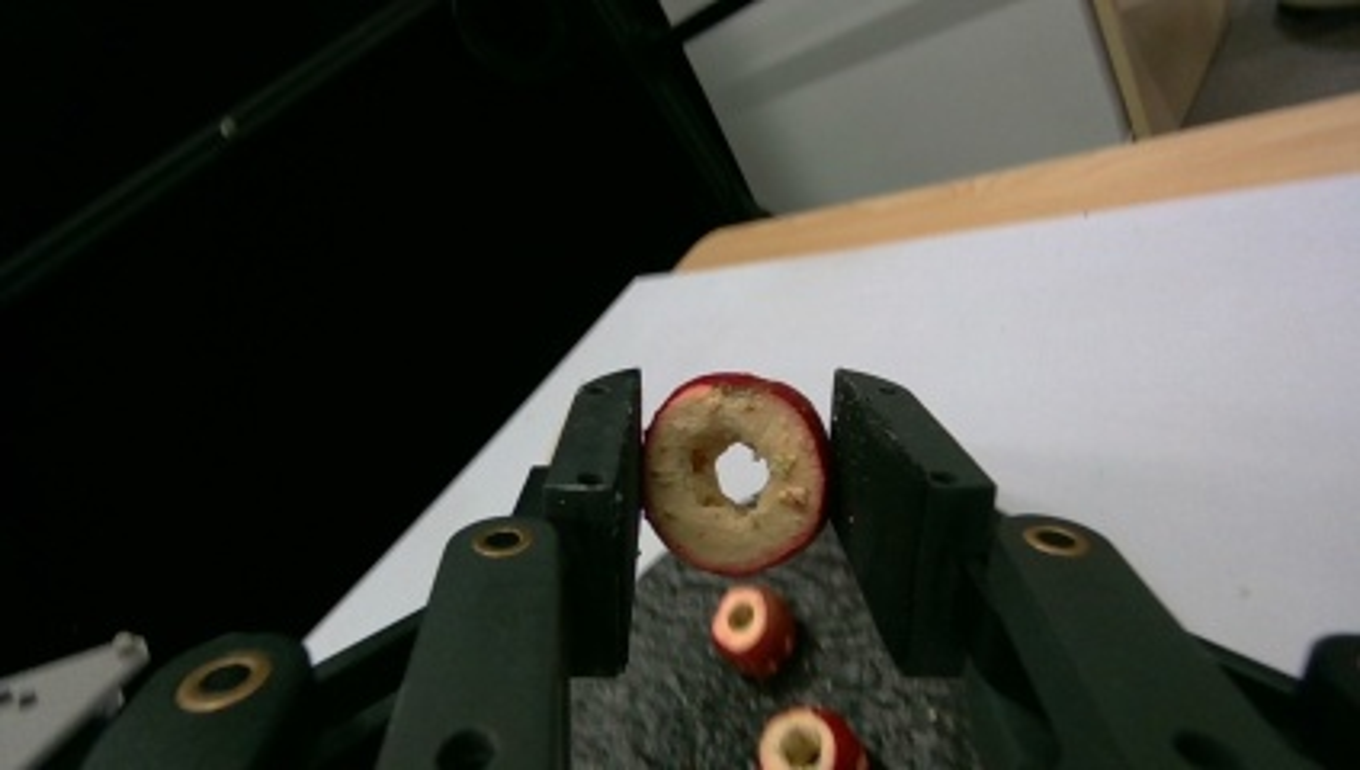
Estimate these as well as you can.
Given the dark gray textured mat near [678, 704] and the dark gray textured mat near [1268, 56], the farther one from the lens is the dark gray textured mat near [1268, 56].
